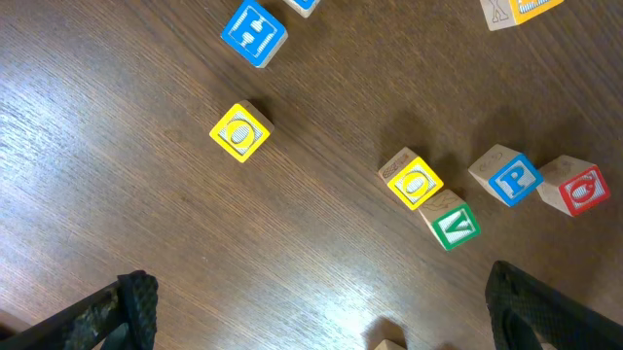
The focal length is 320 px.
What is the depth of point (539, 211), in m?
0.265
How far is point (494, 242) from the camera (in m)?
0.274
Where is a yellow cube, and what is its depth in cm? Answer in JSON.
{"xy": [416, 183], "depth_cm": 22.5}
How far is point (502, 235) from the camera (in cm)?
27.2
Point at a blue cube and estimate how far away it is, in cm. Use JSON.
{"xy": [254, 34], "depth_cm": 19.4}
